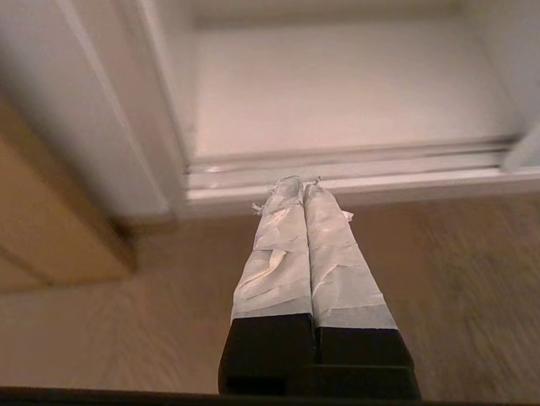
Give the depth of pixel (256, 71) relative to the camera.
887 mm
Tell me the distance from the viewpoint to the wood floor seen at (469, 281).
730 mm
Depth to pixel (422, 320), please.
688 mm
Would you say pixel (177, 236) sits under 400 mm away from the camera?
no
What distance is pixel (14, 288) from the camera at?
641 mm
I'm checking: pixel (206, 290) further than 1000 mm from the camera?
no
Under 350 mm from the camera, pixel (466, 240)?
no
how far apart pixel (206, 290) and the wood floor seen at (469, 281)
514 mm
